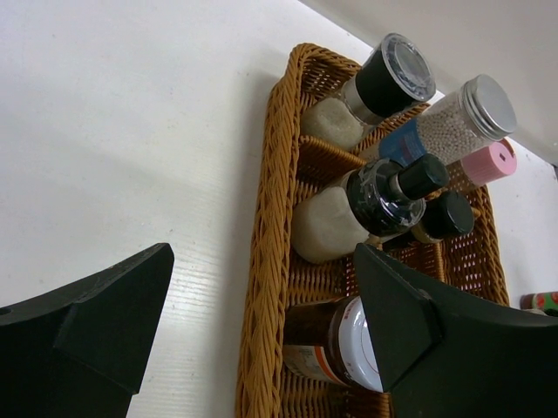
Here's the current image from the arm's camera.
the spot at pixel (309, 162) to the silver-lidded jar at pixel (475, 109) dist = 0.147 metres
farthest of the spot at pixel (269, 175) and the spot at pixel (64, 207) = The spot at pixel (269, 175)
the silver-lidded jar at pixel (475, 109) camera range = 0.278 metres
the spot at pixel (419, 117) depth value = 0.329 metres
